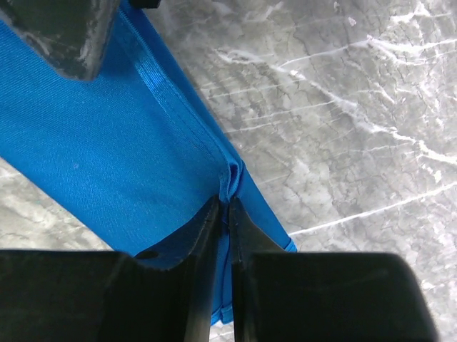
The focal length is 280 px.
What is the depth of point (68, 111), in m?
0.123
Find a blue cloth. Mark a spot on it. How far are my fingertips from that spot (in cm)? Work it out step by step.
Where the fingertips would meet: at (223, 204), depth ≈ 14.9 cm
Blue cloth: at (126, 147), depth ≈ 13.4 cm
Ahead = object depth - fingertip depth = 13.4 - 14.9 = -1.5 cm
Right of the fingertips ≈ -4.6 cm
Down from the fingertips ≈ -2.9 cm
Distance = √(ahead² + right² + down²) = √((-1.5)² + (-4.6)² + (-2.9)²) = 5.6 cm
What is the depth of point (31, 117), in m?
0.122
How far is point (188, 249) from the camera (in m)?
0.080
